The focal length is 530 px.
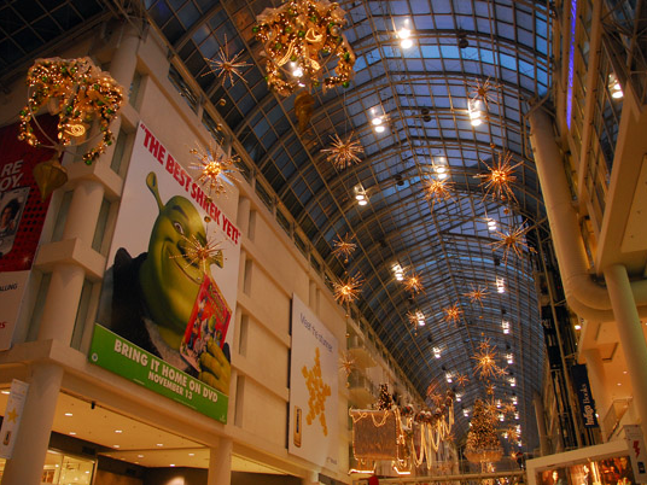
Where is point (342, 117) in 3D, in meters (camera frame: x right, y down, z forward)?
(1.10, -7.36, 31.32)

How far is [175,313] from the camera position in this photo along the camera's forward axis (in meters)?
18.5

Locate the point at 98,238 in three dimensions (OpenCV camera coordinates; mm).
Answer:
(-6952, -130, 16359)

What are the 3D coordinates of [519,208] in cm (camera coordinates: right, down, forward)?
(1355, -238, 3688)

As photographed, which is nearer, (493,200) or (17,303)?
(17,303)

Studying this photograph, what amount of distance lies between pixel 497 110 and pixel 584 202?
34.5 ft

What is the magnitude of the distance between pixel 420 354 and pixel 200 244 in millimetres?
50887

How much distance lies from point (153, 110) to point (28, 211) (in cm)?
609

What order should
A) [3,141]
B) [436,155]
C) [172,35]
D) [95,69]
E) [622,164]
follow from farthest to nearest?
[436,155] → [172,35] → [3,141] → [622,164] → [95,69]

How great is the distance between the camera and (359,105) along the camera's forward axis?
31.1 m

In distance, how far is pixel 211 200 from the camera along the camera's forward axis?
2230 cm

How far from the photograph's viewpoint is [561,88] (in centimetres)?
2117

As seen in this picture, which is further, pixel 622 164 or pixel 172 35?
pixel 172 35

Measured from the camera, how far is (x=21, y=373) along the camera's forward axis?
46.3 feet

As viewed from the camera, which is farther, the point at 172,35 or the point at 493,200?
the point at 493,200

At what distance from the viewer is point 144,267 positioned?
683 inches

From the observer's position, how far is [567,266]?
21591mm

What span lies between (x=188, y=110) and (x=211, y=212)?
4396 mm

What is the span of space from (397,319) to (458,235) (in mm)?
13468

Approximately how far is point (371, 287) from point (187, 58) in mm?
27856

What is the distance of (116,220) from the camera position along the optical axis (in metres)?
16.5

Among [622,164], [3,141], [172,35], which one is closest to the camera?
[622,164]

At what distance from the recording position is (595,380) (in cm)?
2728
